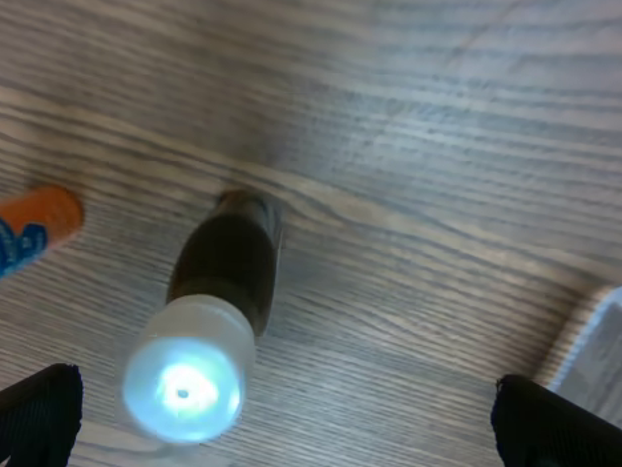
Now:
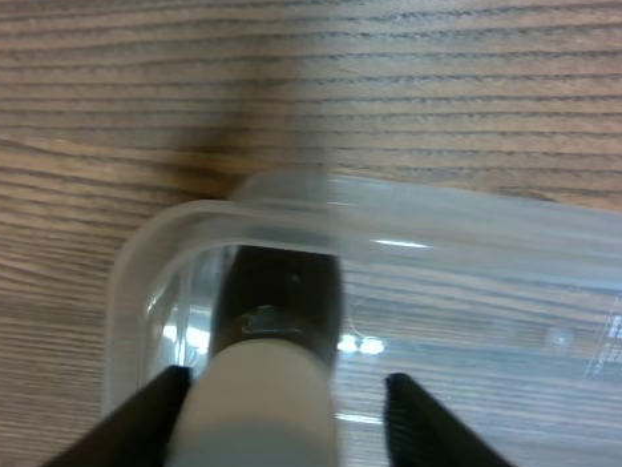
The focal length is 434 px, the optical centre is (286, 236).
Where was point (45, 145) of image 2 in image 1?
[459, 226]
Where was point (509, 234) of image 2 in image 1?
out of view
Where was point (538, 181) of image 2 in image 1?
out of view
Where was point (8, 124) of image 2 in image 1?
[436, 204]
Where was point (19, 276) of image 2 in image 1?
[384, 325]
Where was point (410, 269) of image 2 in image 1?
out of view
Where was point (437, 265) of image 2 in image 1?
out of view
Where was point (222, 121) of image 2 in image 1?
[612, 237]
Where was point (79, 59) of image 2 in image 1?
[519, 166]
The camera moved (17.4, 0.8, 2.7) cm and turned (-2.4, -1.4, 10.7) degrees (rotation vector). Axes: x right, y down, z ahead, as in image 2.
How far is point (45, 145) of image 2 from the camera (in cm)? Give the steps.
Same point in image 1: (459, 226)
Lens distortion: small
Without the rotation = (459, 226) rotated by (2.4, 1.4, -10.7) degrees = (465, 174)
Shift in x = 465 - 45 = 420 px
Pixels from centre = 465 - 286 = 179 px
Depth = (focal length * move right - pixels from centre * move ahead) / shift = (434 * 17.4 - 179 * 2.7) / 420 = (7551.6 - 483.3) / 420 = 7068.3 / 420 = 16.8 cm
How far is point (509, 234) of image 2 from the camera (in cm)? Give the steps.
Same point in image 1: out of view, so can't triangulate
Depth ~ 17.6 cm
